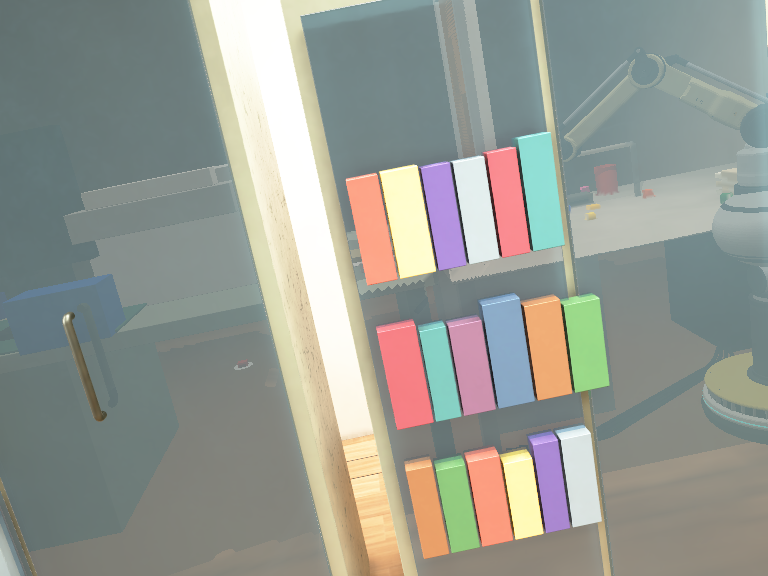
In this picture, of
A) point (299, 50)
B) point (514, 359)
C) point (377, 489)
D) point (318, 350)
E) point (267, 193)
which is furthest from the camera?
point (377, 489)

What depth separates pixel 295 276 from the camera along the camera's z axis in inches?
63.11

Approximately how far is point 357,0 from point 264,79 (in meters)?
1.39

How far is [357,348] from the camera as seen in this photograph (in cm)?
131.5

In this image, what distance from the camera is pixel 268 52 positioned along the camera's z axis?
2440mm

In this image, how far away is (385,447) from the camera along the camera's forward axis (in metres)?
1.37

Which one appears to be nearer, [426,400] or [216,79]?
[216,79]

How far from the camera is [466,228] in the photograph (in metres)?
1.21

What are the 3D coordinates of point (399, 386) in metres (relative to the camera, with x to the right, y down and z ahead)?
(0.030, 0.191, 1.276)

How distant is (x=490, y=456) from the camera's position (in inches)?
52.26

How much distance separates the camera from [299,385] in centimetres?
132.6

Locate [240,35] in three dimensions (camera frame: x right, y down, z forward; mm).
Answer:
(-325, -572, 1490)

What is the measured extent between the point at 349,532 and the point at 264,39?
175.7 cm

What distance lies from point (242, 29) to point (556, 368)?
1.05m

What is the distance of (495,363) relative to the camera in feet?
4.19

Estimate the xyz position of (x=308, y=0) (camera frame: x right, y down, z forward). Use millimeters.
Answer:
(-133, -506, 1158)

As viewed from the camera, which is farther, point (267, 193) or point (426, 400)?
point (267, 193)

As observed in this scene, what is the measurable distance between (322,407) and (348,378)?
1161 mm

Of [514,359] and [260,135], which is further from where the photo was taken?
[260,135]

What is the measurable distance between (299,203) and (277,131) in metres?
0.28

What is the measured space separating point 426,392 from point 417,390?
18 mm

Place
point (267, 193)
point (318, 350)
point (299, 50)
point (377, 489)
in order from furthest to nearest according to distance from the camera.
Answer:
point (377, 489), point (318, 350), point (267, 193), point (299, 50)

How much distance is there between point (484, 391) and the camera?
4.233 feet
